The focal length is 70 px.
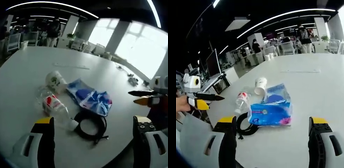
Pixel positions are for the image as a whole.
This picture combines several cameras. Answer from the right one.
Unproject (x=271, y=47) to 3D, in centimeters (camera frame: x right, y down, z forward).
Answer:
(40.9, -142.6, 256.4)

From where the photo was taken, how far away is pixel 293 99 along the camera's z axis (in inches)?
10.67

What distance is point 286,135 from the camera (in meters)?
0.16

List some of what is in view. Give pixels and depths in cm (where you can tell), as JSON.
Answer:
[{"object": "paper cup", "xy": [260, 85], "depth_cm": 36.7}, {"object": "clear plastic bottle", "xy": [241, 99]}, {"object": "white tabletop", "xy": [338, 91]}, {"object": "coiled black cable", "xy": [245, 124]}, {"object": "blue plastic package", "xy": [273, 108], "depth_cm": 23.0}]

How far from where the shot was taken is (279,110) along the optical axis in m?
0.22

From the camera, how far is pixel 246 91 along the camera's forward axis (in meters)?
0.38

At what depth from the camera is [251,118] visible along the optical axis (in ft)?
0.73

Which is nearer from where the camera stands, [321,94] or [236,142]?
[236,142]

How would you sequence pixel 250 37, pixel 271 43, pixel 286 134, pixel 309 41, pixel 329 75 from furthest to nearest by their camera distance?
pixel 250 37, pixel 271 43, pixel 309 41, pixel 329 75, pixel 286 134

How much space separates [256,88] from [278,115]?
0.620 feet

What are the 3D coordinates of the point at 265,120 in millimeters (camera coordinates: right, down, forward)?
(14, 111, 207)

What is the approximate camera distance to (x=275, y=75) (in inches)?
20.68

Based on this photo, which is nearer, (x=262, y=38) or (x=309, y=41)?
(x=309, y=41)

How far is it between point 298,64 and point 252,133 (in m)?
0.59

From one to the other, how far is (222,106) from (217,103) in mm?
105

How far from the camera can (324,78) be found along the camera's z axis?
281mm

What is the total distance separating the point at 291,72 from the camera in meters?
0.49

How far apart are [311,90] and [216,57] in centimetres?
72.8
